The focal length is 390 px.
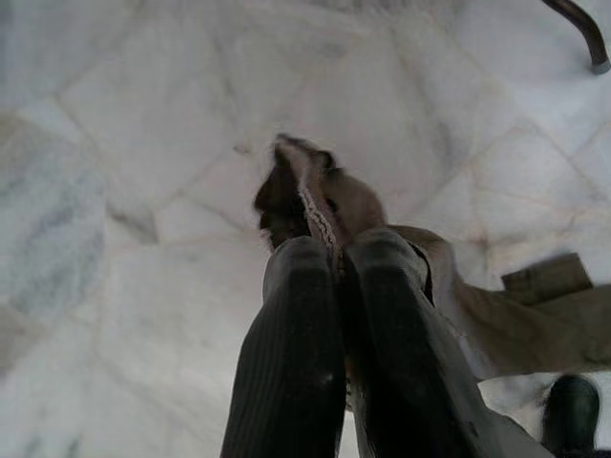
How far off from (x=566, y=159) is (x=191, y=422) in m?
0.79

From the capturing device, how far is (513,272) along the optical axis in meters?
0.64

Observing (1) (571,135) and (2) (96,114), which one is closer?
(1) (571,135)

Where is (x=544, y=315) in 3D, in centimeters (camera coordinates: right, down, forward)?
(37.8, 14.0, 62.1)

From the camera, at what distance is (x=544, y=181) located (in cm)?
65.7

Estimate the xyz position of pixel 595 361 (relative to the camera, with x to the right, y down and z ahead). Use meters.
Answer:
(0.443, 0.206, 0.598)

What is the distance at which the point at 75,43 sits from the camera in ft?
2.70

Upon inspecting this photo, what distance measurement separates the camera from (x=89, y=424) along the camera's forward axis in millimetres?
674

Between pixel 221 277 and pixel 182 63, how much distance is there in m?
0.43

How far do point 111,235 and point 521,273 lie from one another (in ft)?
2.37

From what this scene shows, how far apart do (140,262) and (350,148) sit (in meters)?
0.43

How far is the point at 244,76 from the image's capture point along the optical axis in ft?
2.38

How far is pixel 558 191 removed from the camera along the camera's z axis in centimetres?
65.4

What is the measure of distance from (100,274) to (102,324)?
91mm

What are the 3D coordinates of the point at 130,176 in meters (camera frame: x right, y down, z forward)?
(-0.338, -0.097, 0.725)

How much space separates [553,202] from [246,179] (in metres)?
0.53

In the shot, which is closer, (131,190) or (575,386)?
(575,386)

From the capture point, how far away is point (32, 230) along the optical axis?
28.62 inches

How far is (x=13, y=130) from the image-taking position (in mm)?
798

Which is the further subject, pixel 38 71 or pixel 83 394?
pixel 38 71

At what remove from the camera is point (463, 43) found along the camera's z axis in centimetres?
69.8
